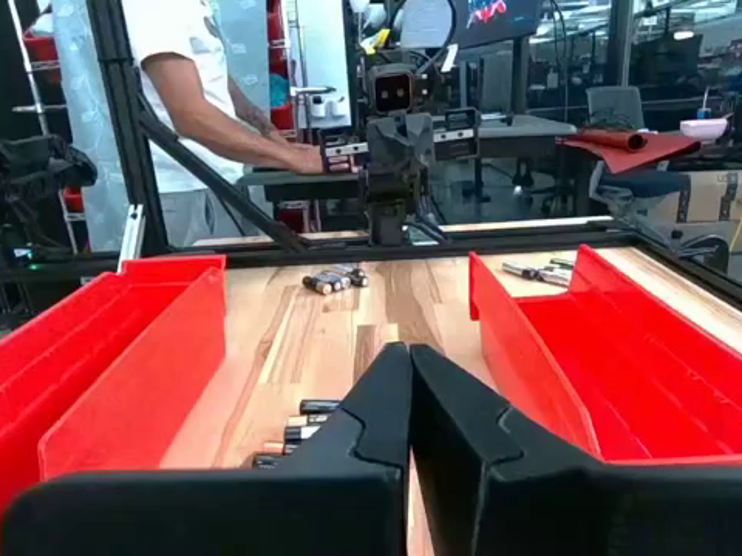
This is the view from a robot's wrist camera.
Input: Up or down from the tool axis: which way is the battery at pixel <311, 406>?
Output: Move down.
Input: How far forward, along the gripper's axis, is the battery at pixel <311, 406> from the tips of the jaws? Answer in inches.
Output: That'd be 9.4 in.
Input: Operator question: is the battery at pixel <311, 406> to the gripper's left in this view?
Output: Yes
